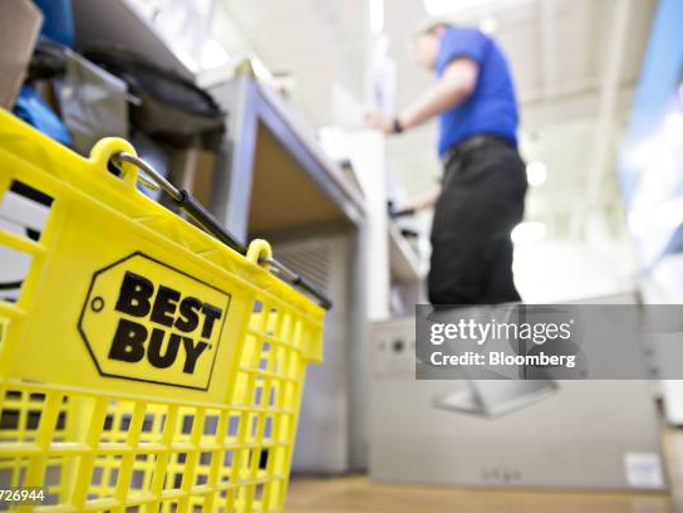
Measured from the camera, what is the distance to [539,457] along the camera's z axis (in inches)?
44.4

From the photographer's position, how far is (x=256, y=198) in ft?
5.17

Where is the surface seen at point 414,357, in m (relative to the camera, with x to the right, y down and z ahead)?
(0.23, 0.32, 1.38)

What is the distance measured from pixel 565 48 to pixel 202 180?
3655mm

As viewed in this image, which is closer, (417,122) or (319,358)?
(319,358)

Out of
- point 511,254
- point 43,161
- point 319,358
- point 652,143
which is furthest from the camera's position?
point 652,143

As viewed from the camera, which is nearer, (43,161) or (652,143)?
(43,161)

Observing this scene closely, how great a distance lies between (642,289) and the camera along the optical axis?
4.03 meters

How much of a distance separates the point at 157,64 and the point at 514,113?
0.95 metres

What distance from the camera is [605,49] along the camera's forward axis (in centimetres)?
369

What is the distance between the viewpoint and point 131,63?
849mm

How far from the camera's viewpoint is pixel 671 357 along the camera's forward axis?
2.49 metres

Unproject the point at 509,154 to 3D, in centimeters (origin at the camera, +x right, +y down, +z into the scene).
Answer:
(45, -28, 119)

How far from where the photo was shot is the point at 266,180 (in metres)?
1.44

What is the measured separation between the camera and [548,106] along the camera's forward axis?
437 centimetres

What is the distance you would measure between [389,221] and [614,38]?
266 centimetres

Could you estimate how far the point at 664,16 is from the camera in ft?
8.53

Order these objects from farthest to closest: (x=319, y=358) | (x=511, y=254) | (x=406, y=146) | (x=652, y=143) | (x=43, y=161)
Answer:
(x=406, y=146) > (x=652, y=143) > (x=511, y=254) > (x=319, y=358) > (x=43, y=161)

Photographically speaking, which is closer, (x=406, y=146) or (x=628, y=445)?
(x=628, y=445)

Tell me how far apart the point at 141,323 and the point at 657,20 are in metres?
3.52

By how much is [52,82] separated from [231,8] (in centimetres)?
298

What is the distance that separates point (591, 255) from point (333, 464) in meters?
6.27

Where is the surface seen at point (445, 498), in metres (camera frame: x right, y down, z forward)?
(0.23, 0.54, 0.99)
